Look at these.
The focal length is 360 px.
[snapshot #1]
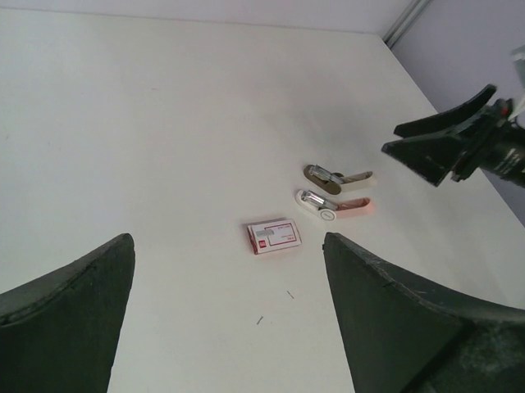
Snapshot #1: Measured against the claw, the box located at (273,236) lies right.
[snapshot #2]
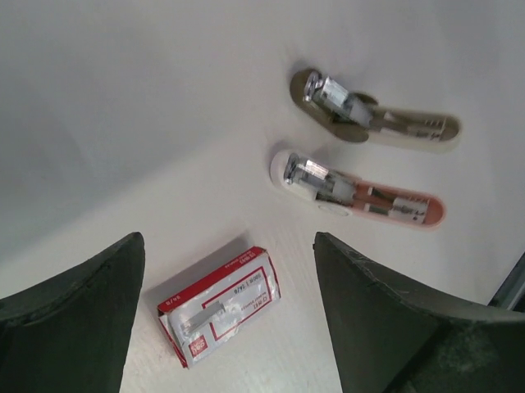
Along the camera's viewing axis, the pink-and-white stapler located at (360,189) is 236 mm out.
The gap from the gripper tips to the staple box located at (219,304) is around 62 mm.
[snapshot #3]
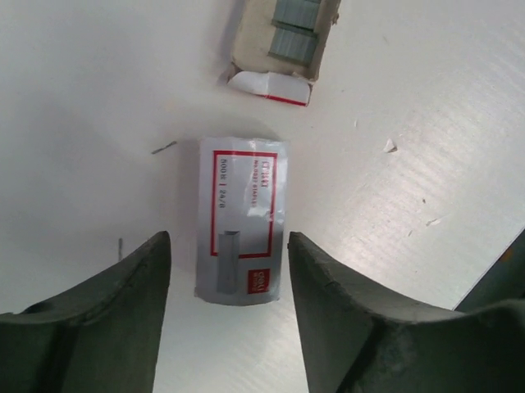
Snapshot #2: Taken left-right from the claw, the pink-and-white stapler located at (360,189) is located 86 mm right.
